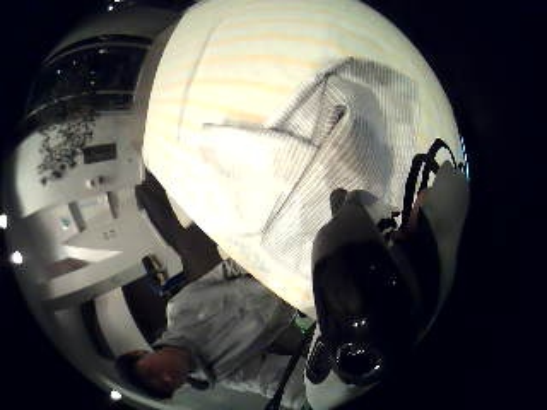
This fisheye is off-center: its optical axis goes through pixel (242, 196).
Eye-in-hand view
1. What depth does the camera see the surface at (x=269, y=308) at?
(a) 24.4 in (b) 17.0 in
(b) 17.0 in
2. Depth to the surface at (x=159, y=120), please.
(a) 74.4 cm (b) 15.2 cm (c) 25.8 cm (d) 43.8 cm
(d) 43.8 cm
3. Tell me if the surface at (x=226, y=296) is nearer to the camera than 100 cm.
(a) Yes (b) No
(a) Yes
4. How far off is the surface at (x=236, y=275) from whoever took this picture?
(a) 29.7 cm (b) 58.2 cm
(b) 58.2 cm
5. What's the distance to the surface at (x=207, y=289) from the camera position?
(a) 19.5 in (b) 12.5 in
(a) 19.5 in
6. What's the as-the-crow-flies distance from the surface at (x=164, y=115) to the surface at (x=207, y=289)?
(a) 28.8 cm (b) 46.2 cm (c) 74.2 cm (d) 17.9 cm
(c) 74.2 cm
